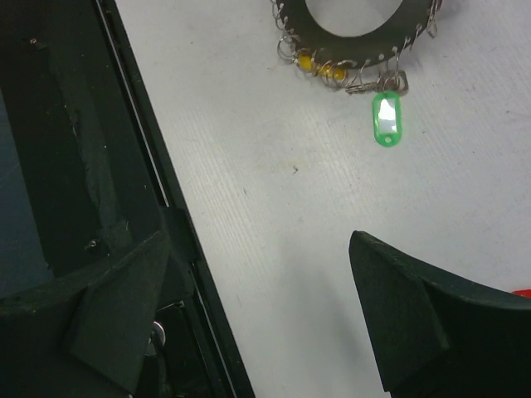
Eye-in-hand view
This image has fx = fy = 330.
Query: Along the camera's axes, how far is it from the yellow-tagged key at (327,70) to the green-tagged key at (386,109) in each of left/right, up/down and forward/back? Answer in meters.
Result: 0.050 m to the right, 0.038 m down, 0.009 m back
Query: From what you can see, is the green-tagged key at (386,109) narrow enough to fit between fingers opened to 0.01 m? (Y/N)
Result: N
